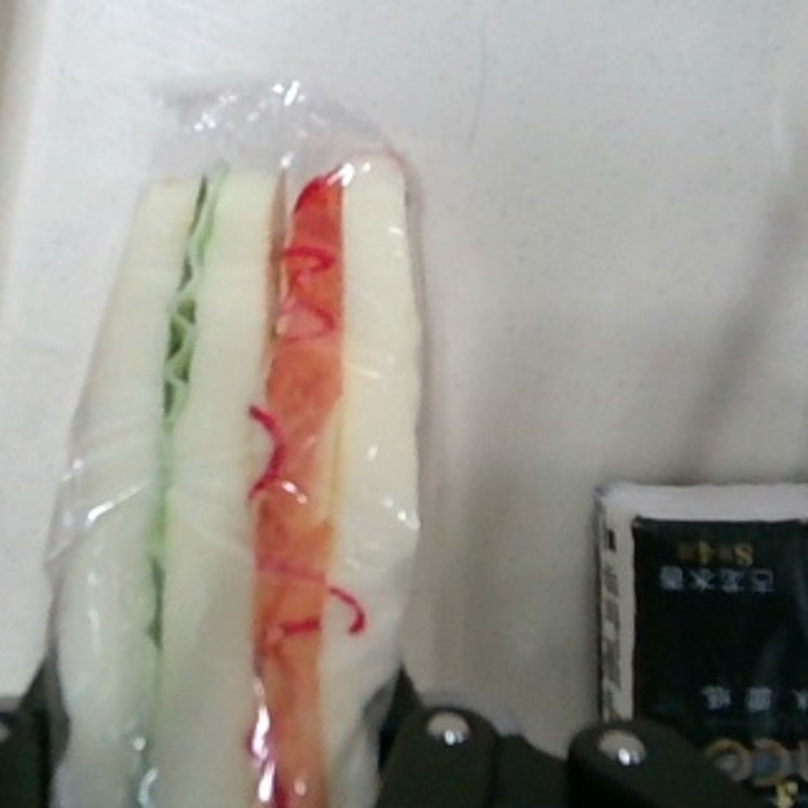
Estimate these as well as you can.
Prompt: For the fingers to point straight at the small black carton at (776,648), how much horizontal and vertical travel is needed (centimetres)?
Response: 8.7 cm to the right and 0.1 cm down, roughly.

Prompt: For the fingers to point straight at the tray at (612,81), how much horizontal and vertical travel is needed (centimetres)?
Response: 6.7 cm to the right and 9.1 cm up, roughly.

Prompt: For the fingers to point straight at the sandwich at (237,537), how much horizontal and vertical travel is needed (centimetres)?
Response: 0.2 cm to the right and 2.7 cm up, roughly.

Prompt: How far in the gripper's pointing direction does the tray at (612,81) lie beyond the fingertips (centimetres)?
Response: About 3.4 cm, forward only.

